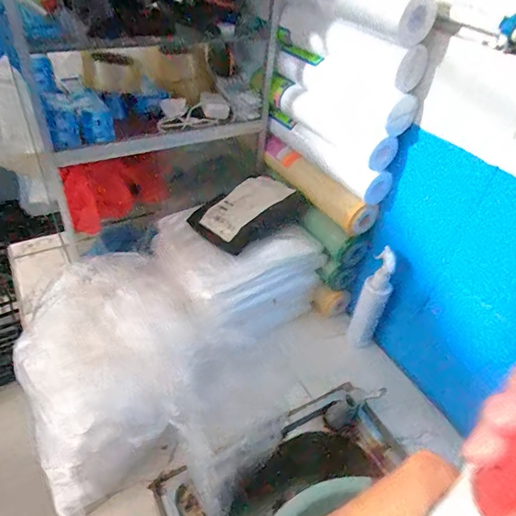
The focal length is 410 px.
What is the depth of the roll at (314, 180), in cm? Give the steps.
Endpoints: (264, 153), (372, 226)
Actual size ≈ 25.5 cm
Size in the image = √((372 - 264)² + (226 - 153)²) = 130 px
Distance from the camera = focal length · actual size / size in the image = 410 · 25.5 / 130 = 80.4 cm
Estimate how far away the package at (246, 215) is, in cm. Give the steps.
Endpoints: (205, 239), (291, 187)
Actual size ≈ 19.3 cm
Size in the image = √((291 - 205)² + (239 - 187)²) = 100 px
Distance from the camera = focal length · actual size / size in the image = 410 · 19.3 / 100 = 79.1 cm
